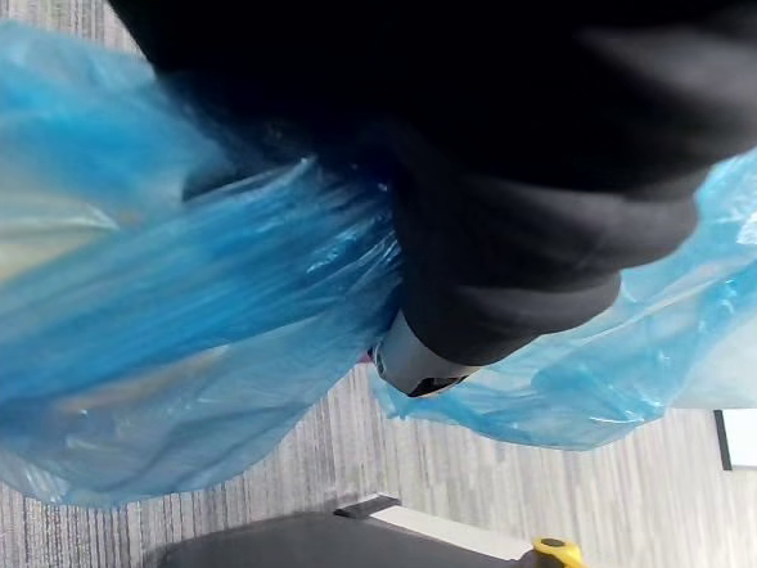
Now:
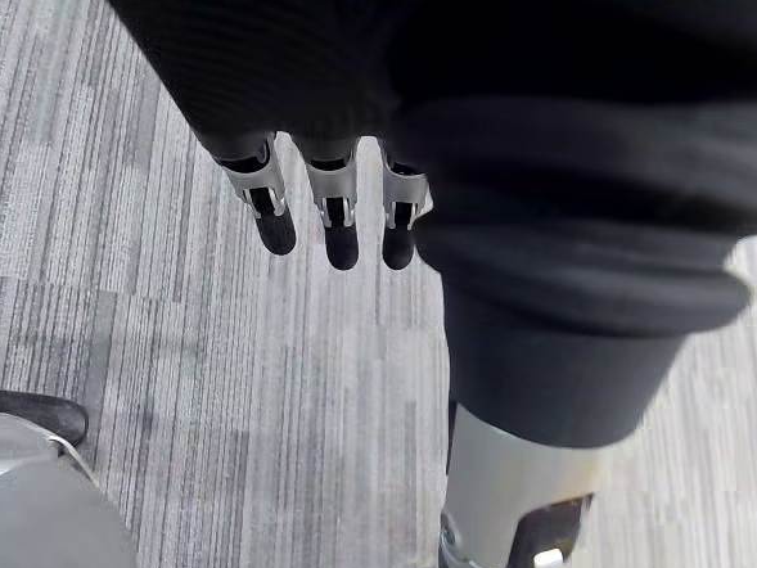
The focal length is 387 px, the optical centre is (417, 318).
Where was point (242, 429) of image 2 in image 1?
hidden
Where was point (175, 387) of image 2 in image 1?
hidden
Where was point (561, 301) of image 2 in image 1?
on the gripper
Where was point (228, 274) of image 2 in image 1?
hidden
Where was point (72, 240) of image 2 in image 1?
out of view
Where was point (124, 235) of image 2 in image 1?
out of view
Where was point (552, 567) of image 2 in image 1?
moved
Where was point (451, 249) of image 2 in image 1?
on the gripper
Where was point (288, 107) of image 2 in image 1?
on the gripper
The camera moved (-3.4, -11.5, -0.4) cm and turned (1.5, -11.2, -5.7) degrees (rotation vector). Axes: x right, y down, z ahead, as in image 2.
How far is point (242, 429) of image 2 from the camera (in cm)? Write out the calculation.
Same point in image 1: hidden, so can't triangulate
Depth ≈ 54.5 cm
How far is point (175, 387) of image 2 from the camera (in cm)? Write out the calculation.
Same point in image 1: hidden, so can't triangulate
Depth ≈ 51.5 cm
